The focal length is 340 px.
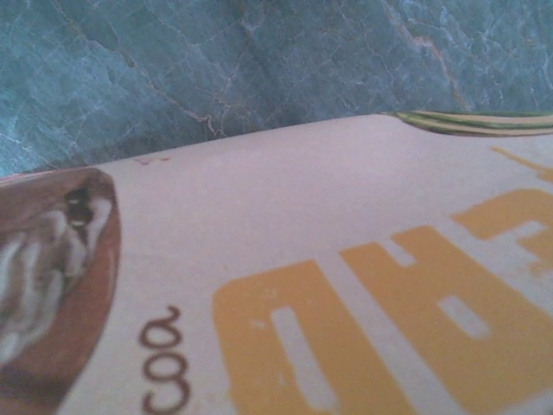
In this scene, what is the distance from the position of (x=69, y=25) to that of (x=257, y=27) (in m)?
0.11

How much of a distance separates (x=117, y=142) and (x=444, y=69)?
26.2cm

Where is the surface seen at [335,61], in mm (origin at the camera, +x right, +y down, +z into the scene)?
(47, -108, 250)

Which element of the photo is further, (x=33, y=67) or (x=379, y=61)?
(x=379, y=61)

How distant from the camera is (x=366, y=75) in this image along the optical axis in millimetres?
260

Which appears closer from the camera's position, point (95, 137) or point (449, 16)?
point (95, 137)

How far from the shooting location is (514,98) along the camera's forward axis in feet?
1.02

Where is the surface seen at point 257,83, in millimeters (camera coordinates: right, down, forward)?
(-10, -87, 236)

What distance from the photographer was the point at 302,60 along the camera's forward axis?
242 millimetres

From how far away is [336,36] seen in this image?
0.806 ft

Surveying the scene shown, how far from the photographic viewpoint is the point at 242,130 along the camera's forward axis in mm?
240

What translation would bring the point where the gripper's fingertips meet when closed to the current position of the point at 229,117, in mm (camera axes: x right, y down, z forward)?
(-31, -98, 142)

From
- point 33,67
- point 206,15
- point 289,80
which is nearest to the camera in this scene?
point 33,67

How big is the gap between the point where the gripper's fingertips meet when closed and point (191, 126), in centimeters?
17.2

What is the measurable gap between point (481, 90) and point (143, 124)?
0.935 feet

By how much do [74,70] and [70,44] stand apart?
1.4 cm

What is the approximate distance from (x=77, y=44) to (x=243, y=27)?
4.01 inches

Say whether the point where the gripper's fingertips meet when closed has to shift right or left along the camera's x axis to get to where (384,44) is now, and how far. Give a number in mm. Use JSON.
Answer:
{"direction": "right", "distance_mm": 85}

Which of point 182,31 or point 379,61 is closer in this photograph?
point 182,31

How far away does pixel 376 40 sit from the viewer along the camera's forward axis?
256 millimetres

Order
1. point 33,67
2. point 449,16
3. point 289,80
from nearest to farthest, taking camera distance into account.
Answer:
point 33,67 → point 289,80 → point 449,16

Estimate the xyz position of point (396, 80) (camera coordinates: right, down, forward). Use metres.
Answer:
(0.099, -0.102, 0.270)

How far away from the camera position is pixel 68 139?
20.8 cm

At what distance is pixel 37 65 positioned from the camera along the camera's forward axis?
19.5cm

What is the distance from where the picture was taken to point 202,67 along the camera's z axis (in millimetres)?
222

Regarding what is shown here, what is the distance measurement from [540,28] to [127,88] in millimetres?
354
